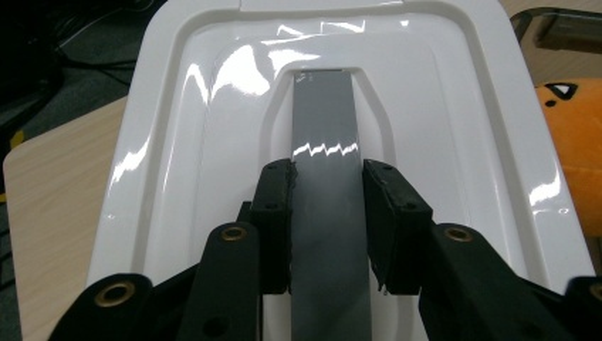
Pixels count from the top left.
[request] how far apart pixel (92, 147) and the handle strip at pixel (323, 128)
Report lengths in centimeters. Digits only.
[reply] 36.3
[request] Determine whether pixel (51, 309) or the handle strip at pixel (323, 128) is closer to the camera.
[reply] handle strip at pixel (323, 128)
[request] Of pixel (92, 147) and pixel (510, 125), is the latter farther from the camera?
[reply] No
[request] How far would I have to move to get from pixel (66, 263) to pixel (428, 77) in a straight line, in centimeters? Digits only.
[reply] 34.6
